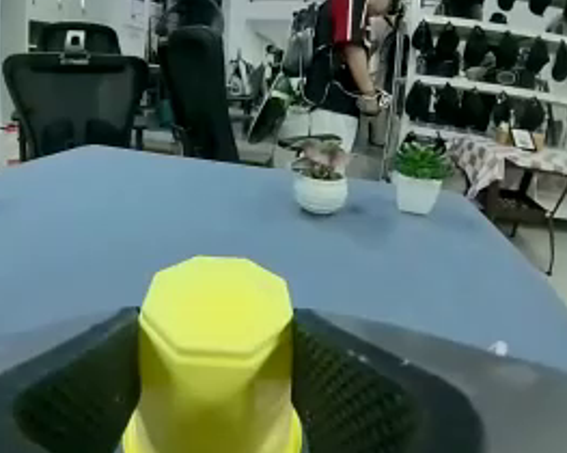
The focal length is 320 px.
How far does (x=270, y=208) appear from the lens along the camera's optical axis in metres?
0.395

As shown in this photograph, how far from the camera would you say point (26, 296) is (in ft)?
0.611

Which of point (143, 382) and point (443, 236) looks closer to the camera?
point (143, 382)

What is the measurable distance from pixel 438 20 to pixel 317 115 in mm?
1270

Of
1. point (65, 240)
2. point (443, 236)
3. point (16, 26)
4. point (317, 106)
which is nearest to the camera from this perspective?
point (65, 240)

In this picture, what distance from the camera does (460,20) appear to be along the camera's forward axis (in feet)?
6.079

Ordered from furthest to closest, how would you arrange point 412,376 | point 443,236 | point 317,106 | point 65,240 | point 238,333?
point 317,106, point 443,236, point 65,240, point 238,333, point 412,376

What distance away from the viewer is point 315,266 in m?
0.290

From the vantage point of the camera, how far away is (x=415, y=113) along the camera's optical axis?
85.02 inches

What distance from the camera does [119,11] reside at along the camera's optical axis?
316.9 cm

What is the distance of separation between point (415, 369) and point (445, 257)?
284mm

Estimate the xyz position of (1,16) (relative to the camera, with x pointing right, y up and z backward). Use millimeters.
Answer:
(-2386, 1724, -1737)

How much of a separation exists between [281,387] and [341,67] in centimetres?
160.0

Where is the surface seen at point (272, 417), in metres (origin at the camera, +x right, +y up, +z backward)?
(-0.002, -0.063, -0.104)

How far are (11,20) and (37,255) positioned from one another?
3.027 m

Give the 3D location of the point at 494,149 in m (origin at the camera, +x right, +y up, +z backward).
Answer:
(1.141, 0.358, -1.613)

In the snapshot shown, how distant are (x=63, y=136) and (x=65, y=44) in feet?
1.284

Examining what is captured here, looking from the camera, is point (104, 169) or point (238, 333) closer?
point (238, 333)

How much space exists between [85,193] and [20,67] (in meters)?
0.899

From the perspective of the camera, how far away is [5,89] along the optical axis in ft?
6.641

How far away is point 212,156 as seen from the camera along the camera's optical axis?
1.039 meters

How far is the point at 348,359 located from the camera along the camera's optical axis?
0.256 ft

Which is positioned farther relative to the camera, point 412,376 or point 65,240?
point 65,240
